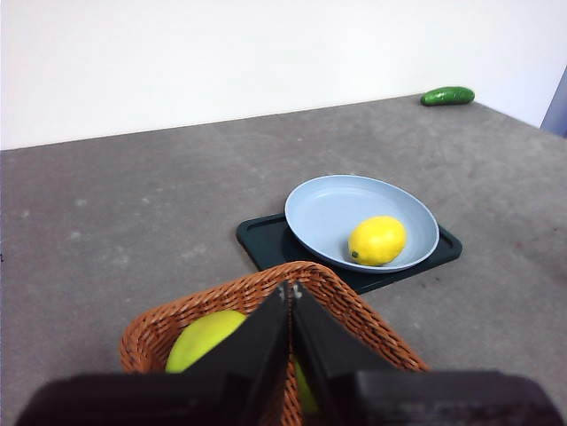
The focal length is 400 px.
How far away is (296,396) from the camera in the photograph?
33.7 centimetres

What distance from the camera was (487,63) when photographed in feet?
3.64

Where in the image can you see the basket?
[350, 312]

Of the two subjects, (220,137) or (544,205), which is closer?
(544,205)

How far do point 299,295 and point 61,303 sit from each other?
0.38m

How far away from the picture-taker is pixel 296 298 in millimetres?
116

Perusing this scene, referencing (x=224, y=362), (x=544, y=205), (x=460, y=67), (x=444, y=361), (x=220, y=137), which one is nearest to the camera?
(x=224, y=362)

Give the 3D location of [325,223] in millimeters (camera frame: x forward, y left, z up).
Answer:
(562, -50, -13)

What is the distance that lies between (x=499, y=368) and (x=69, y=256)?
47.3 centimetres

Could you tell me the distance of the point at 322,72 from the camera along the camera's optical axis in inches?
34.59

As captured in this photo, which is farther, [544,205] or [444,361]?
[544,205]

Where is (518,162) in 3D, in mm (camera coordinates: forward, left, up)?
(790, -446, 99)

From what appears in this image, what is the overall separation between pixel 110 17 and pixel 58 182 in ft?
0.87

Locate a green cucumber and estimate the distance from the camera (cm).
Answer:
[447,94], 101.0 cm

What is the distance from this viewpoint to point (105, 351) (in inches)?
14.51

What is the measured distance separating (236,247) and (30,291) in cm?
22.3

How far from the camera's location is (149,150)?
692 mm

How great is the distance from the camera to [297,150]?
0.75 meters

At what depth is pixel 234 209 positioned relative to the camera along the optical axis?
573 mm
